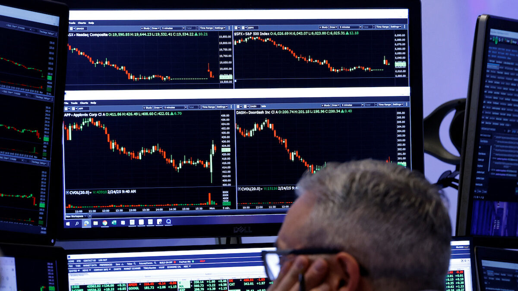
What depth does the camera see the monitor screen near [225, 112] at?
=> Approx. 141 cm
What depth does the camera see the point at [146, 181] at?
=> Approx. 139 cm
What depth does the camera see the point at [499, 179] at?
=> Approx. 146 cm
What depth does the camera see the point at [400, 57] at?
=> Approx. 143 cm
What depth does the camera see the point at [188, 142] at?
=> Approx. 140 cm
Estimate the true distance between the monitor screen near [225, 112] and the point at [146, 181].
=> Approx. 16 cm
